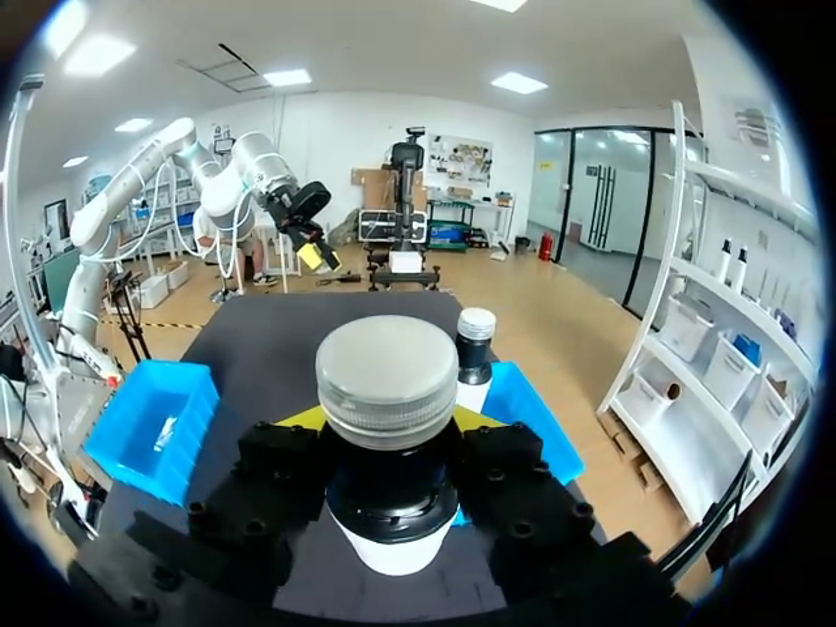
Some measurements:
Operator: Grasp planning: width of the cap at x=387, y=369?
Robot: 4.0 cm
